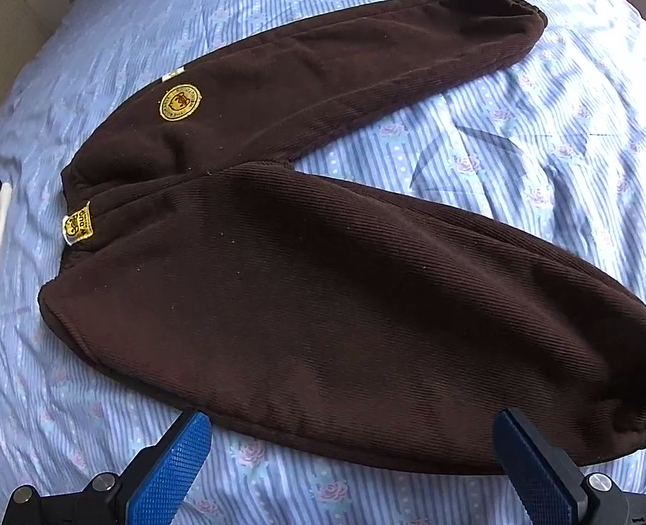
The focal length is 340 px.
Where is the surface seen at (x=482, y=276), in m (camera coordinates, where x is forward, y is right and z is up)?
(0.205, 0.103, -0.007)

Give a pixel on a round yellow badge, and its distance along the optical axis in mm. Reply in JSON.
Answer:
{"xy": [181, 102], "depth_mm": 296}

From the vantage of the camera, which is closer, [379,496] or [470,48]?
[379,496]

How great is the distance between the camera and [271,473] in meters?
0.21

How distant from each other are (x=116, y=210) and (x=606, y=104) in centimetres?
50.9

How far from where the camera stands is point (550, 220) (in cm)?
22.5

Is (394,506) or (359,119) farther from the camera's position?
(359,119)

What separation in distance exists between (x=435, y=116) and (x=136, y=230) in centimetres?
27.1

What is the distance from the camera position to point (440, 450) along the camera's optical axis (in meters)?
0.18

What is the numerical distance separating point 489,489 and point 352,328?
154 mm

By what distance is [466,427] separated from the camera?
0.18 metres

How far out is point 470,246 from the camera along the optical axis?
21.4cm

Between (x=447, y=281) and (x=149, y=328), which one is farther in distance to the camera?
(x=149, y=328)

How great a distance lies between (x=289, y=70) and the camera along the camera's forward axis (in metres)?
0.29

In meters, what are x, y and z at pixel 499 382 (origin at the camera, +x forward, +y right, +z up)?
(0.187, 0.112, -0.074)

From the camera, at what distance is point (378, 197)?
0.750 ft

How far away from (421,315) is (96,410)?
0.958ft

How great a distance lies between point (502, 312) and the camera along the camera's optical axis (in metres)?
0.19
